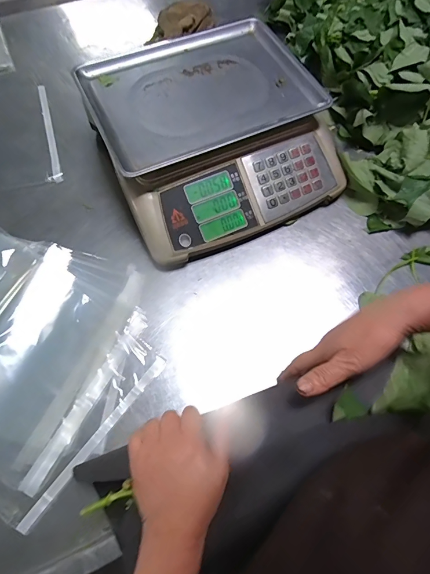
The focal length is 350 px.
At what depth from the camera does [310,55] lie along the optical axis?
675 mm

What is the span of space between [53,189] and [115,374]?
332 mm

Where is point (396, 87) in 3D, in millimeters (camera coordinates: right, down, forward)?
(300, -328, 576)

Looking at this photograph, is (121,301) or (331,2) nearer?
(121,301)

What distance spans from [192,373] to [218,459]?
6.11 inches

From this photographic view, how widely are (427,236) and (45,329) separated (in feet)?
1.990

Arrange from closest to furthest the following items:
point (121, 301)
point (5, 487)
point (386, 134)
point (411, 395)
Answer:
point (411, 395) → point (5, 487) → point (121, 301) → point (386, 134)

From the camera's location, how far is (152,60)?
563 millimetres

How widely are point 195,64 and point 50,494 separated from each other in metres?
0.643

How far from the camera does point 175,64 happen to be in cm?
56.2

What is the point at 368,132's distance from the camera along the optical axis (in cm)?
61.8

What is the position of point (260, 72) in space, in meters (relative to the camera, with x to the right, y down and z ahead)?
(0.072, -0.340, 0.553)

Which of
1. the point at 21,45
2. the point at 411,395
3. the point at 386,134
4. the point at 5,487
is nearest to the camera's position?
the point at 411,395

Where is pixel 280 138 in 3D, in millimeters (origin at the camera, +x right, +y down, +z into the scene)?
(99, -225, 530)

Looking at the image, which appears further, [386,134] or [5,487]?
[386,134]

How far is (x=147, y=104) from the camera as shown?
1.717 ft

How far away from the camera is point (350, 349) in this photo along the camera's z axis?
0.311 metres

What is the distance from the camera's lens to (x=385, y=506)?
0.199 m

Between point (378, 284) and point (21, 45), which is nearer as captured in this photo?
point (378, 284)

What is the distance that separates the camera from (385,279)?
53.6 centimetres

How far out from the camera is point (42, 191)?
0.576 meters

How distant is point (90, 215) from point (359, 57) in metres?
0.563

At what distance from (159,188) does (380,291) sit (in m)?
0.363
